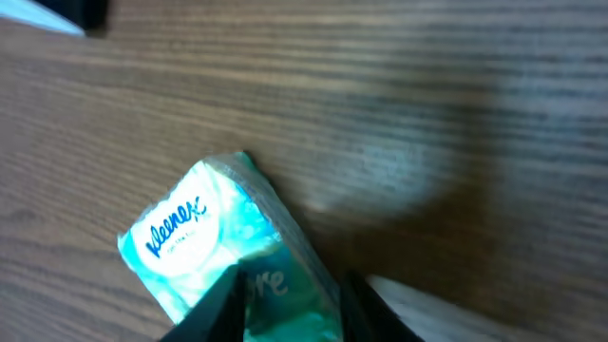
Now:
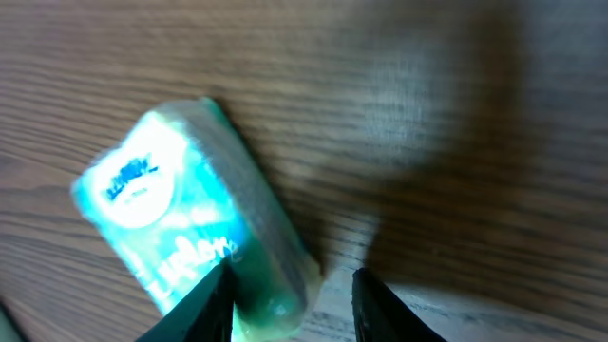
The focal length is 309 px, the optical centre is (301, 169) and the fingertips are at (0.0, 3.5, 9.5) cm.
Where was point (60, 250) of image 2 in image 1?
[63, 308]
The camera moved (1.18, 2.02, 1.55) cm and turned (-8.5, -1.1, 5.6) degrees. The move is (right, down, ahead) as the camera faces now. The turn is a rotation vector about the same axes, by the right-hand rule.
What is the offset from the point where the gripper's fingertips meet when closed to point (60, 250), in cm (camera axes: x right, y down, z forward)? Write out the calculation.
In image 1: (63, 308)
Lens distortion: small
With the camera's turn undone = (63, 308) rotated by (8.5, 1.1, -5.6) degrees = (97, 275)
Parallax in x = 97 - 60 = 37 px
Pixels from centre = 97 - 301 = -204 px
Depth = (focal length · move right - pixels from centre · move ahead) / parallax = (309 · 1.18 - (-204) · 1.55) / 37 = (364.62 - (-316.2)) / 37 = 680.82 / 37 = 18.4 cm
Right of the camera ≈ -14.5 cm
Down from the camera ≈ 4.9 cm
From the fingertips = (right, down, depth) - fingertips = (-14.5, 4.9, 18.4) - (0.0, 3.5, 9.5) = (-14.5, 1.4, 8.9) cm
If I closed now, would that point be between the fingertips? no
